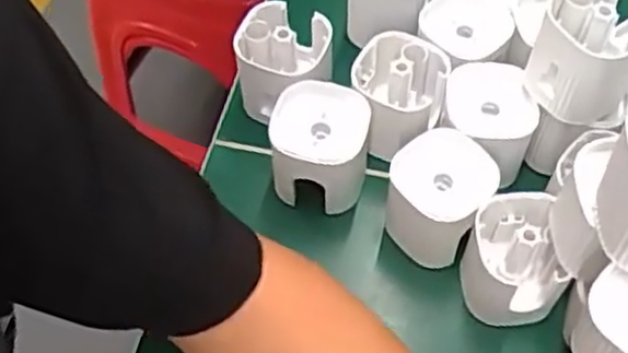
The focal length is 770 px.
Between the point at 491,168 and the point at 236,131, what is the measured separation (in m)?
0.18

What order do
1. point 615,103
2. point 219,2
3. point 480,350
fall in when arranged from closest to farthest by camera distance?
1. point 615,103
2. point 480,350
3. point 219,2

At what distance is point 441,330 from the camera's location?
47.7 cm

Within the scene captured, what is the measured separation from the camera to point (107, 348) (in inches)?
24.78

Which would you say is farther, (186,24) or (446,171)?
(186,24)

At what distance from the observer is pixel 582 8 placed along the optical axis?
0.40 meters

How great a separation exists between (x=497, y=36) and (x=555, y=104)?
8.2 cm

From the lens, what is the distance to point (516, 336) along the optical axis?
446 millimetres

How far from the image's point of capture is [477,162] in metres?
0.43

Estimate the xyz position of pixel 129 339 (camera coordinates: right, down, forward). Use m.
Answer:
(-0.144, 0.129, 0.633)

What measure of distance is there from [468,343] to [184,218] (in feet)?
0.69

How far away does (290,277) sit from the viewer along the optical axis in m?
0.37

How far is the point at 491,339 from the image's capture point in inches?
17.94

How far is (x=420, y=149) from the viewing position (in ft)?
1.44

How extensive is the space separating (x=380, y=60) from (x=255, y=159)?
10.4cm

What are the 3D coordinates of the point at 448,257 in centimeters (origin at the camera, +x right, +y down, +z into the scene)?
(7.9, 4.8, 45.1)

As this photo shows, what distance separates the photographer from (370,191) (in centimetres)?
50.9

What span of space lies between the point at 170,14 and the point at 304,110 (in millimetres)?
599

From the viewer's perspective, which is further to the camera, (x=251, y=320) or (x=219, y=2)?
(x=219, y=2)

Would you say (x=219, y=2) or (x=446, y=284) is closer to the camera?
(x=446, y=284)

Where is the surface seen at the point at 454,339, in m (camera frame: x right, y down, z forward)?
(0.087, 0.101, 0.472)

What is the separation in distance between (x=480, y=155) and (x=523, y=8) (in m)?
0.12

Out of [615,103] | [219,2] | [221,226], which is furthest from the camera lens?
[219,2]
